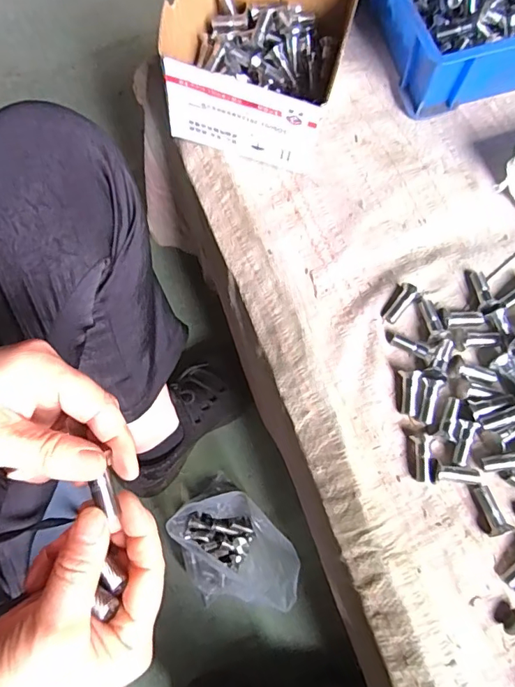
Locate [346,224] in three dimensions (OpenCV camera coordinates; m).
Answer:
(0.079, -0.105, 0.432)

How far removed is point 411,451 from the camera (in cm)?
37.9

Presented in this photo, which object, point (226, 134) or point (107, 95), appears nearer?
point (226, 134)

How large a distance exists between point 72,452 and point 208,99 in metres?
0.297

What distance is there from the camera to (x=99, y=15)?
2.959 ft

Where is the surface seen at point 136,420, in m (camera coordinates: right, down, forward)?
(-0.133, 0.085, 0.536)

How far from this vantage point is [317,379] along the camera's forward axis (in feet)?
1.263

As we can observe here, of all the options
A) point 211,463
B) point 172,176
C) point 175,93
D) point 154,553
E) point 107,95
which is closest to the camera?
point 154,553

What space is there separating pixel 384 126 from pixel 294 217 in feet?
0.447

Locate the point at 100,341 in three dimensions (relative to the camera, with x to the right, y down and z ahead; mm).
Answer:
(-143, -2, 444)

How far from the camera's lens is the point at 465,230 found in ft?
1.454

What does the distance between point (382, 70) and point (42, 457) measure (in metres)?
0.474

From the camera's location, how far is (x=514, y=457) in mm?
372

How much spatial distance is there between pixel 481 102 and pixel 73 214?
401mm

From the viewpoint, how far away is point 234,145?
433mm

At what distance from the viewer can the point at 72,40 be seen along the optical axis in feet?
2.919

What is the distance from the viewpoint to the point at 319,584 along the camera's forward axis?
61.5 cm

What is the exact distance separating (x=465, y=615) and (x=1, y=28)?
113.0cm

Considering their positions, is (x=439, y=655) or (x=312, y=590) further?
(x=312, y=590)

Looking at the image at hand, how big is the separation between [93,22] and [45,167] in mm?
751

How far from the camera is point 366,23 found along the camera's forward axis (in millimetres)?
506

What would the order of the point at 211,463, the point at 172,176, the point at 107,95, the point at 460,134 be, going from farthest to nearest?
the point at 107,95 → the point at 211,463 → the point at 172,176 → the point at 460,134

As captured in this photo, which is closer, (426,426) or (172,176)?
(426,426)
